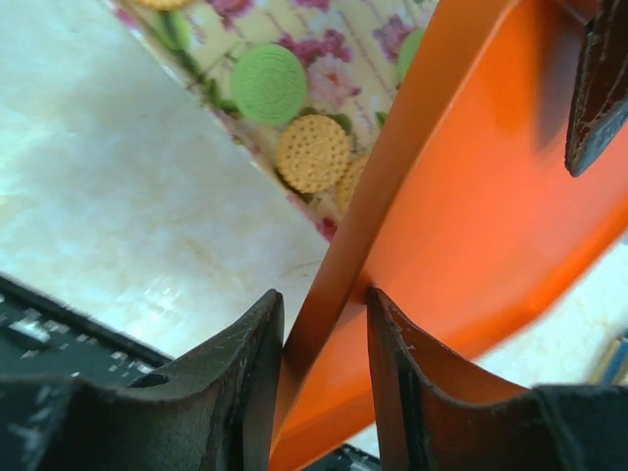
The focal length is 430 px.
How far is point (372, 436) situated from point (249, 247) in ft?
0.714

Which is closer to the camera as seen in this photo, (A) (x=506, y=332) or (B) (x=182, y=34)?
(B) (x=182, y=34)

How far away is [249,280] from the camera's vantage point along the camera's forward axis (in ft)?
0.928

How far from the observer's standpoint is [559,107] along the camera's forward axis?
0.485ft

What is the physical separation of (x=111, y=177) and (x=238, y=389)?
191 millimetres

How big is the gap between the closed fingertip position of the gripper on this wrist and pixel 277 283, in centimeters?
14.7

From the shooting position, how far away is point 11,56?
0.201 meters

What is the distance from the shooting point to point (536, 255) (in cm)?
23.2

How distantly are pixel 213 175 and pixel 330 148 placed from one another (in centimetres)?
7.3

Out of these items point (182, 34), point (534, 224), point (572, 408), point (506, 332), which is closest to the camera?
point (572, 408)

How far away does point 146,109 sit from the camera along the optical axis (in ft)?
0.756

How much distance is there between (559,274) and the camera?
0.282 m

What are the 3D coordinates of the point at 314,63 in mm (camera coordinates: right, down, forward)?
(1, -104, 257)

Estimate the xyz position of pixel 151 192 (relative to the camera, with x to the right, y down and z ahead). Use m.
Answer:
(-0.091, -0.024, 0.243)

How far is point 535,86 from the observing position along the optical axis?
0.429ft

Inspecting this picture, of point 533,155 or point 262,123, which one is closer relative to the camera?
point 533,155

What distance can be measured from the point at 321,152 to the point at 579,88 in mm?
166

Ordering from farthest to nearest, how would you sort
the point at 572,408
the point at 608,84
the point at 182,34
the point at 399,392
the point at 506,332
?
the point at 506,332
the point at 182,34
the point at 608,84
the point at 399,392
the point at 572,408

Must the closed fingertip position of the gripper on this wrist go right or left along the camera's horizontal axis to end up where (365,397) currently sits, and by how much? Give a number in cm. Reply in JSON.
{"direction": "right", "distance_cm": 2.1}

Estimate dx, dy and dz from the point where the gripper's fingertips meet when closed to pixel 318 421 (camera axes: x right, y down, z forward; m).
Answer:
(-0.002, 0.060, 0.035)

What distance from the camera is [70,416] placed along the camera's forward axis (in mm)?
34

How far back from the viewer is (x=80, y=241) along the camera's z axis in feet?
0.768

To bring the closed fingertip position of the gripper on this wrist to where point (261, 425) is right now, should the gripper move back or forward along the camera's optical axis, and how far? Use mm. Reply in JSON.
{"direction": "back", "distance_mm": 52}

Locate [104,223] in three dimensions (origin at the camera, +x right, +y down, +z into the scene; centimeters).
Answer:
(-11.4, -0.7, 23.7)

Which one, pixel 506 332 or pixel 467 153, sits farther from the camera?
pixel 506 332

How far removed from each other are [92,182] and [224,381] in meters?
0.193

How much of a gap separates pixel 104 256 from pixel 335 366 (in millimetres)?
152
